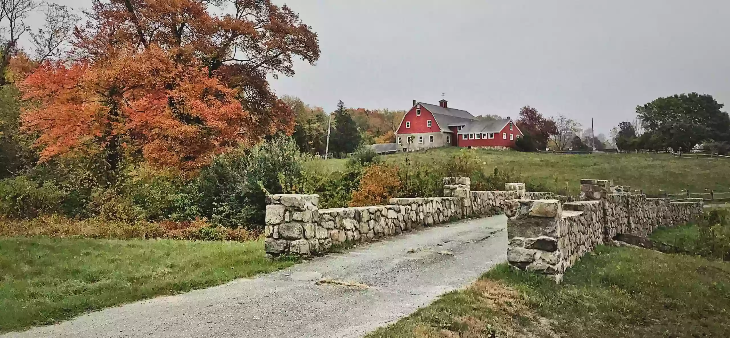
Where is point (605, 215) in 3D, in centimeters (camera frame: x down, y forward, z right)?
(102, 979, 520)

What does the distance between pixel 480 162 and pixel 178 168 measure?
11591 millimetres

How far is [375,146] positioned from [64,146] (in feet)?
95.7

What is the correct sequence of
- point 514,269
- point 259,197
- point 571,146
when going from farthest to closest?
1. point 571,146
2. point 259,197
3. point 514,269

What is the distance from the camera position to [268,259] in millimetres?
6777

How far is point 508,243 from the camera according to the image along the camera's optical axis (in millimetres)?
5957

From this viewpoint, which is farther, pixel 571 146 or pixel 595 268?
pixel 571 146

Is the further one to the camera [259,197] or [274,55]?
[274,55]

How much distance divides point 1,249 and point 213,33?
11.6 meters

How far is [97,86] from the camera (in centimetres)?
1419

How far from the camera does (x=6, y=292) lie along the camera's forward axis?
4.86 m

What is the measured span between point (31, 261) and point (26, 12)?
603 inches

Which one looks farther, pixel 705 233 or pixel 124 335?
pixel 705 233

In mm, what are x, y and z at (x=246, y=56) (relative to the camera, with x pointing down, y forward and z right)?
(-4463, 18031, -4724)

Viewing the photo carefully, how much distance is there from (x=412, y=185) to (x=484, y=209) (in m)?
2.90

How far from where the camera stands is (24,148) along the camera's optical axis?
14.9 m

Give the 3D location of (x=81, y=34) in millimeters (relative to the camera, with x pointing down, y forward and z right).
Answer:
(-4643, 15617, -9774)

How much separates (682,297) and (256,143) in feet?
38.0

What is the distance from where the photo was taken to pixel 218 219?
36.4 ft

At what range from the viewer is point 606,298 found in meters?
5.37

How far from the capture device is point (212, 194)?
11.6 metres

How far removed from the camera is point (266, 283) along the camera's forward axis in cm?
549

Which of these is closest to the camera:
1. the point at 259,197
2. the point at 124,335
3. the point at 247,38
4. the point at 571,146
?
the point at 124,335
